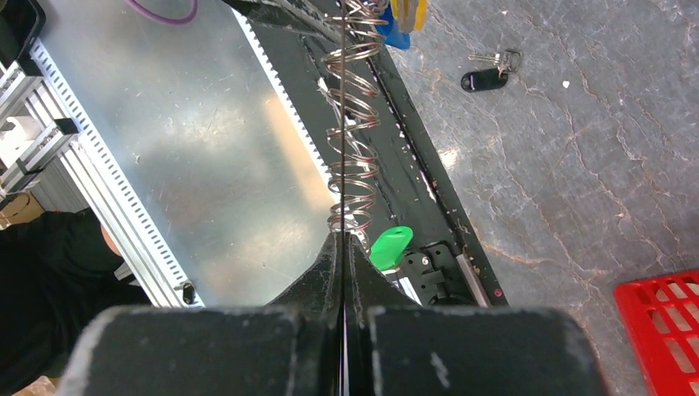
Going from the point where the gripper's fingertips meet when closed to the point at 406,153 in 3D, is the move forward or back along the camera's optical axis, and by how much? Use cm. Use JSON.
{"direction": "forward", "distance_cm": 29.4}

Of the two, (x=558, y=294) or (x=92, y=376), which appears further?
(x=558, y=294)

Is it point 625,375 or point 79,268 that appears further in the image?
point 79,268

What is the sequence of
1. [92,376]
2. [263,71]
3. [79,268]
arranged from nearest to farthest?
[92,376], [263,71], [79,268]

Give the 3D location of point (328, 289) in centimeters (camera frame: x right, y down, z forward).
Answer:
(-0.5, 2.2, 8.8)

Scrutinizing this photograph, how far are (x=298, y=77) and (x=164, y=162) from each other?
281mm

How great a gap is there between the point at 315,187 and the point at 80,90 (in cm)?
44.0

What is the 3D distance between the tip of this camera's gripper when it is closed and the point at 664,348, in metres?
0.326

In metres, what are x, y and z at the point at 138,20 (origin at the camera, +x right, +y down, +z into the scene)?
(-0.303, -0.258, 0.508)

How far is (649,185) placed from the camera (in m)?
0.373

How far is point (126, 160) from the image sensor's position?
0.599 meters

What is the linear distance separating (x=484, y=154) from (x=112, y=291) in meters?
0.987

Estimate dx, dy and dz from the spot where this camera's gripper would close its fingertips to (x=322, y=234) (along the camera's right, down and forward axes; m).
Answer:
(-0.035, 0.035, 0.371)

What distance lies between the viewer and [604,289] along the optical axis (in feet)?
1.376

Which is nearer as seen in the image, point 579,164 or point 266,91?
point 579,164

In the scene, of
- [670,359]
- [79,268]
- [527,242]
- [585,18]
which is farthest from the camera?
[79,268]

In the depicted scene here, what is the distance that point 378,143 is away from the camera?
45.1 cm

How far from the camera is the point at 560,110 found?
0.377m

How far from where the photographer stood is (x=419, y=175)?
1.467 ft

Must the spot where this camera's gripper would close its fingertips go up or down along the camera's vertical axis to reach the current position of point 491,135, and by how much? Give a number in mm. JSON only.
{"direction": "up", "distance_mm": 90}

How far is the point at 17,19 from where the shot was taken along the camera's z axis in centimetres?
56.5

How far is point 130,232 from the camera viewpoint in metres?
0.652

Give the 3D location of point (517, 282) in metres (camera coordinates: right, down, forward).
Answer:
(0.216, 0.107, 0.451)

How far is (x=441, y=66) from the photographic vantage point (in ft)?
1.316

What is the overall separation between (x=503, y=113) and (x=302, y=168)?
26.3 cm

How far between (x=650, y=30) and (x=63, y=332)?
1.204 metres

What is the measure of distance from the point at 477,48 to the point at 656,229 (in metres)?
0.278
